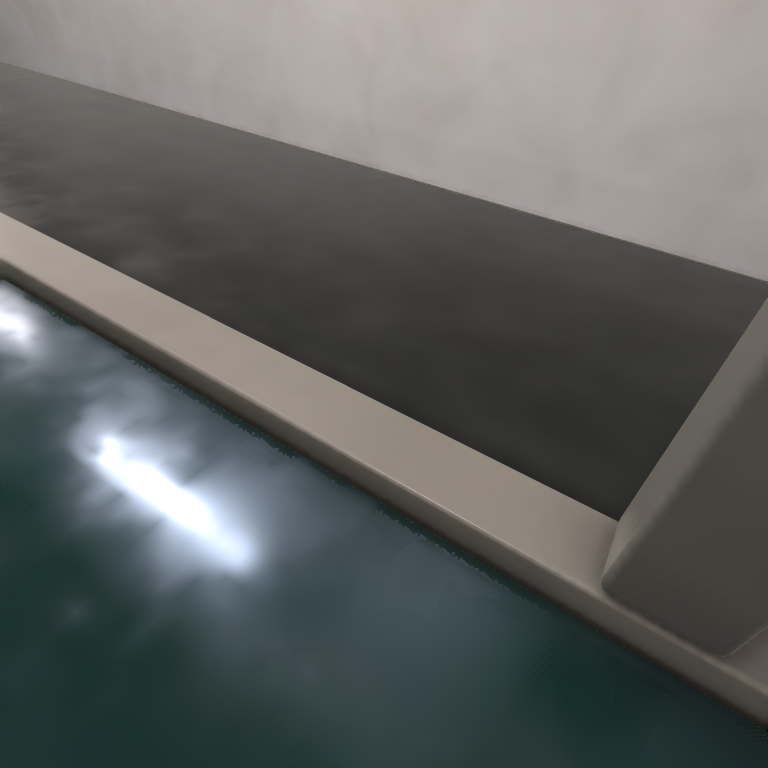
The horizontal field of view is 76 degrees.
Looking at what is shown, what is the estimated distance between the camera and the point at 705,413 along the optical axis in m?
0.11

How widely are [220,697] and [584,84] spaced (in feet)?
7.62

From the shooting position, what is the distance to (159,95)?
10.421 feet

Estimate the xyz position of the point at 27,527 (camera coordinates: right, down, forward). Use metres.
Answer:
(-0.114, 0.046, 0.155)

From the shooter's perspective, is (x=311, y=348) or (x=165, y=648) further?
(x=311, y=348)

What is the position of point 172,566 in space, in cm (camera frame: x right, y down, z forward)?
(-6.5, 5.6, 15.0)

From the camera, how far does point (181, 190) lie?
1.284ft

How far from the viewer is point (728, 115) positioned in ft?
5.64

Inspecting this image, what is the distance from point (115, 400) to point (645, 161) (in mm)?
2242

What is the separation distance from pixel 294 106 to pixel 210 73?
64.3 centimetres

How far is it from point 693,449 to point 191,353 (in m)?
0.19

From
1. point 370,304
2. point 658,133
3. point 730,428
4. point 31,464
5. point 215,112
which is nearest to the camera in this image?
point 730,428

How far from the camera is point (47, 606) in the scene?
13.8cm

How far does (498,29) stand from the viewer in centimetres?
196.6

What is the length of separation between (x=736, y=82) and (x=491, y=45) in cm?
91.0

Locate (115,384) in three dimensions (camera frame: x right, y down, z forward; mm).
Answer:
(-116, 0, 210)

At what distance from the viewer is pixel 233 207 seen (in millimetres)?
373

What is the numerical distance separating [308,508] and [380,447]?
0.03 m

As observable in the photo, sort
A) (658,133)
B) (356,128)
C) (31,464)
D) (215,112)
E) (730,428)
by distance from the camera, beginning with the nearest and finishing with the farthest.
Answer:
(730,428), (31,464), (658,133), (356,128), (215,112)

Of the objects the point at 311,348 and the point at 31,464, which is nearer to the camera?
the point at 31,464

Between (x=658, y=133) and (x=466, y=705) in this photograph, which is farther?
(x=658, y=133)

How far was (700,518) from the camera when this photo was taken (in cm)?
11.2

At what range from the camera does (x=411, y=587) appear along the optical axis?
0.15 m
